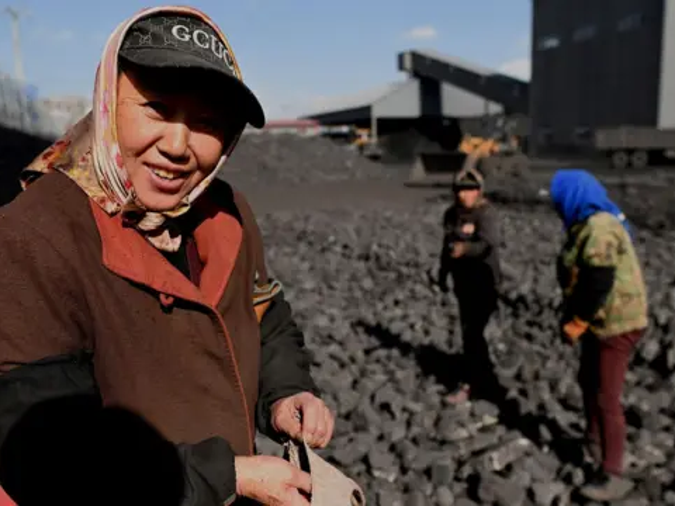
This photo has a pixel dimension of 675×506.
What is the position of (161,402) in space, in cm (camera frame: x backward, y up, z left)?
(-135, -33, 39)

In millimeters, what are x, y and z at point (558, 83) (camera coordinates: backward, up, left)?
(-46487, 13151, -17199)

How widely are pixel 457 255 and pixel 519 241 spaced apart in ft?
23.3

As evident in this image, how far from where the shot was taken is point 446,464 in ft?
12.8

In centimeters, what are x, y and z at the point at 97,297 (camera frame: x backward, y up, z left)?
(-122, -9, 48)

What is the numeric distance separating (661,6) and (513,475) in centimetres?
4137

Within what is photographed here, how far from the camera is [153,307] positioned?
4.27 feet

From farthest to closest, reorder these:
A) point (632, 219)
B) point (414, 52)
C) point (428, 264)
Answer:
point (414, 52), point (632, 219), point (428, 264)

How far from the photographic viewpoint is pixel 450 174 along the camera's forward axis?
84.6ft

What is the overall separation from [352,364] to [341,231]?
7.40 m

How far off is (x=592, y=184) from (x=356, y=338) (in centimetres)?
357

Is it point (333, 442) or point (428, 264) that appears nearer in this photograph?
point (333, 442)

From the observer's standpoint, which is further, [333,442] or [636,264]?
[333,442]

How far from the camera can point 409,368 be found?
5675 mm

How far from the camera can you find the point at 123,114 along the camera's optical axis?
128cm

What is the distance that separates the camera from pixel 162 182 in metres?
1.34

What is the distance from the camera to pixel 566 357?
570 centimetres

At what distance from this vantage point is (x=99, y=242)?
124 cm

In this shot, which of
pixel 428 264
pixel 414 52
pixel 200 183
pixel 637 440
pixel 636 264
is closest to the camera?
pixel 200 183

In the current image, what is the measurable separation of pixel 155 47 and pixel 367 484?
3.28 meters

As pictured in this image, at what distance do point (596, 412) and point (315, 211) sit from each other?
14045 millimetres

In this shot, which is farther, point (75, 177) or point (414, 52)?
point (414, 52)

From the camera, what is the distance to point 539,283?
8.07m
